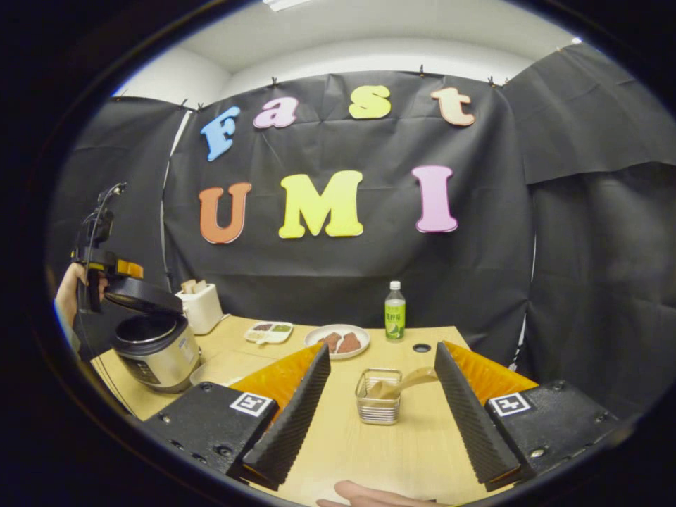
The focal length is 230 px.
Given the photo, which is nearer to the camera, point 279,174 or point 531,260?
point 531,260

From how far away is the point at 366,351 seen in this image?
1.984 feet

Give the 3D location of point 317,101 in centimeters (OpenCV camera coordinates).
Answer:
(-14.7, -85.4, 88.4)

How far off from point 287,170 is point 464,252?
0.858 meters

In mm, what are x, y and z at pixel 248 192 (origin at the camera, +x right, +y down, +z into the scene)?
(-426, -316, 962)

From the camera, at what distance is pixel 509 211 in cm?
71.0

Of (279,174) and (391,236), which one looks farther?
(279,174)

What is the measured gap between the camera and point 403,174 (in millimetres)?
836

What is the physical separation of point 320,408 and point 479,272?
793mm

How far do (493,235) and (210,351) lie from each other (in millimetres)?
1148

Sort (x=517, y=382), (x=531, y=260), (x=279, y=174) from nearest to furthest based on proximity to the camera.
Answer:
1. (x=517, y=382)
2. (x=531, y=260)
3. (x=279, y=174)

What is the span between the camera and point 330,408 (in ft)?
1.185

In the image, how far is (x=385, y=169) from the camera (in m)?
0.856

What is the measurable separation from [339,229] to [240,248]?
47.0cm

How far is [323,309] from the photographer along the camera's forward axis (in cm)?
92.7

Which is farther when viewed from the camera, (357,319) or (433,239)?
(357,319)

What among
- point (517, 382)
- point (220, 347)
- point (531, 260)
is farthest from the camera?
point (531, 260)

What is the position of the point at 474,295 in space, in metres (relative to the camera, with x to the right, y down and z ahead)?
(0.554, 0.198, 0.792)

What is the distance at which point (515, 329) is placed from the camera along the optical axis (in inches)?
28.92

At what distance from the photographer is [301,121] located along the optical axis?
906mm

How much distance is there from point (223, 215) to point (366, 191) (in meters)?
0.687

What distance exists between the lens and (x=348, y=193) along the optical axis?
90.0 cm

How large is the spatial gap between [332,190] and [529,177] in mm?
852
